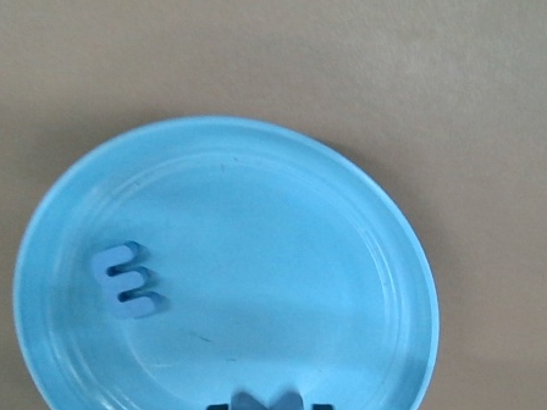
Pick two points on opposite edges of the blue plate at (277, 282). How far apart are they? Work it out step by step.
Physical size ≈ 19.2 cm
Opposite edges: (21, 249), (432, 365)
Size in the image = √((432 − 21)² + (365 − 249)²) = 427 px
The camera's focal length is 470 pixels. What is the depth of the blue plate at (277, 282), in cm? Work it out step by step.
Distance from the camera = focal length × physical size ÷ size in the image = 470 × 19.2 ÷ 427 = 21.1 cm
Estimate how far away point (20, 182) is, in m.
0.224
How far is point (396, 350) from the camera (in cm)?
22.5
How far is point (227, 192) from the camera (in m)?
0.216
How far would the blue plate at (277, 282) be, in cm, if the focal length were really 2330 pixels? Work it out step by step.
Distance from the camera = focal length × physical size ÷ size in the image = 2330 × 19.2 ÷ 427 = 104.8 cm
